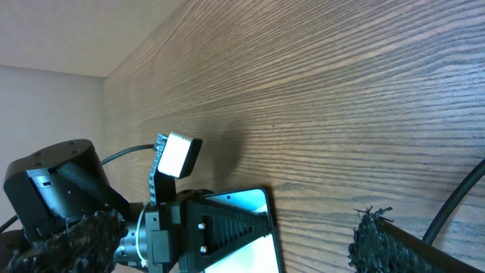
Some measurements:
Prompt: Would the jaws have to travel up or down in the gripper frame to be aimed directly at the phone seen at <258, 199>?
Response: down

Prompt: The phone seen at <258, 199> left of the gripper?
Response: no

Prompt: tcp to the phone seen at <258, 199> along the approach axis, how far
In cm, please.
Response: 13.0

